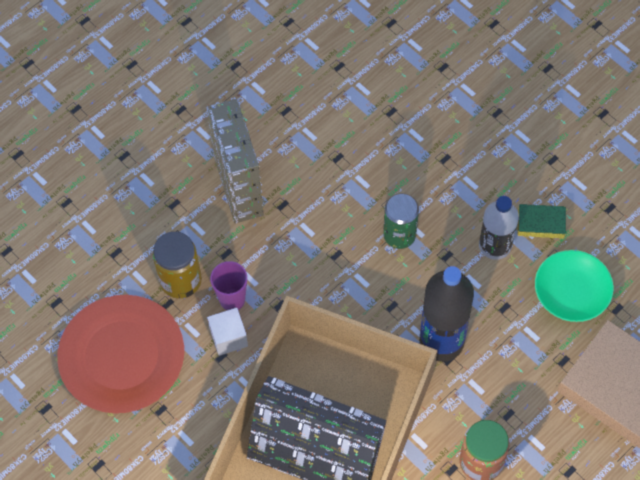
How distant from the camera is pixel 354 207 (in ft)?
10.072

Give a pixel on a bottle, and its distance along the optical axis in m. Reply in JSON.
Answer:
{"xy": [498, 228], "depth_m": 2.898}

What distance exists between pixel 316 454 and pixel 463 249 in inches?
21.55

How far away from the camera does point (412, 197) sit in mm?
2943

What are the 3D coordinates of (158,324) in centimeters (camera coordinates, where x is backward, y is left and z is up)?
(-295.4, 31.3, -16.4)

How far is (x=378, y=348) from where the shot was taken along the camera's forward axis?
2.889m

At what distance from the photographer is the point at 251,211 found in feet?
9.945

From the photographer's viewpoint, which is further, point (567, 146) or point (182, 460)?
point (567, 146)

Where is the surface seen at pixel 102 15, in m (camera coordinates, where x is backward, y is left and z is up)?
(-3.277, 0.468, 0.483)

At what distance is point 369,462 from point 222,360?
391 millimetres

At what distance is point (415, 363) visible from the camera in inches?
113.49

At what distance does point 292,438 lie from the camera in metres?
2.741

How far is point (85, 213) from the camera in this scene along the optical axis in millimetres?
3072

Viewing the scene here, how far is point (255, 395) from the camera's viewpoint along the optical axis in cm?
285.8

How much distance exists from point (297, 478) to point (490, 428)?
1.230 feet

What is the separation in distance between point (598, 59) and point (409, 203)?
0.588 metres

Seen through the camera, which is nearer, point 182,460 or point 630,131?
point 182,460
